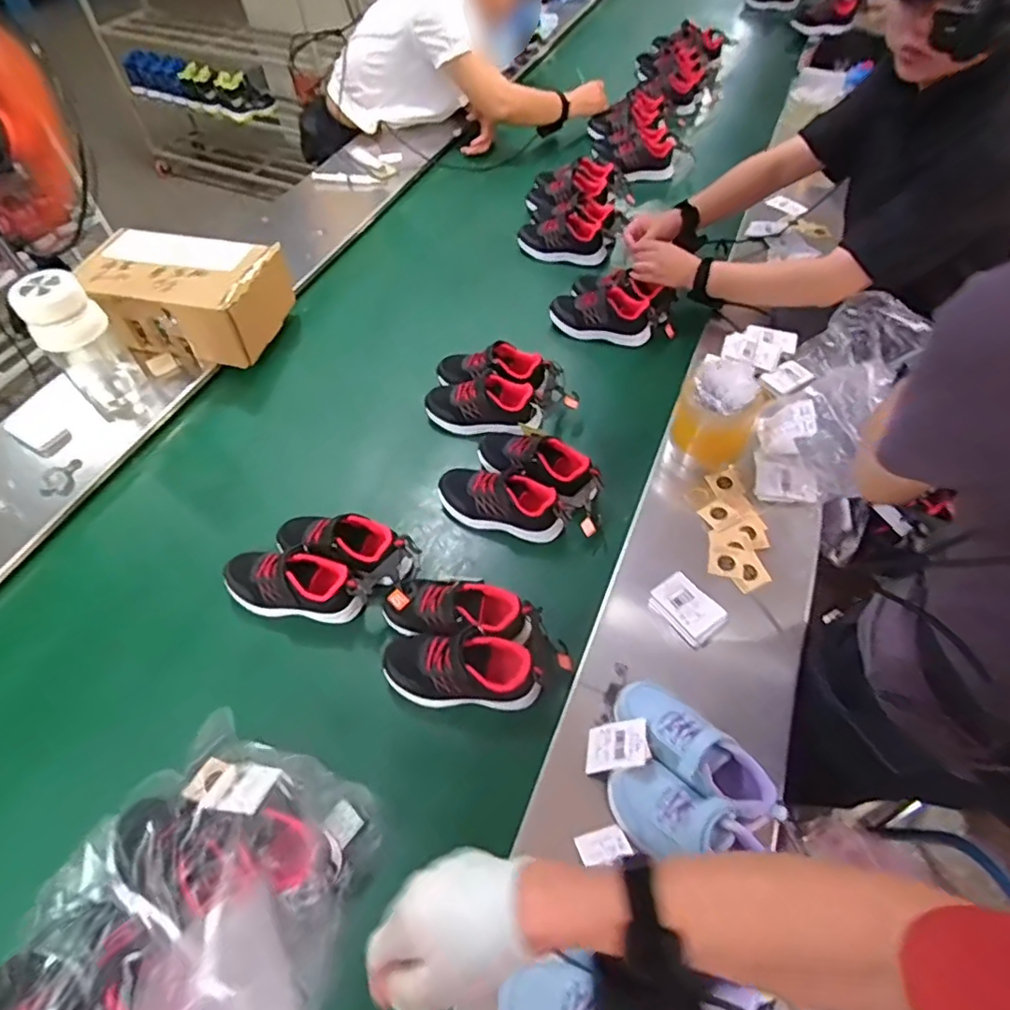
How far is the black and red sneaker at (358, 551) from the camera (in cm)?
80.9
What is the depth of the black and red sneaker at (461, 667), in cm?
70.2
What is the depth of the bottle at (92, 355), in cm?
91.2
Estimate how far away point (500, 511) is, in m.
0.817
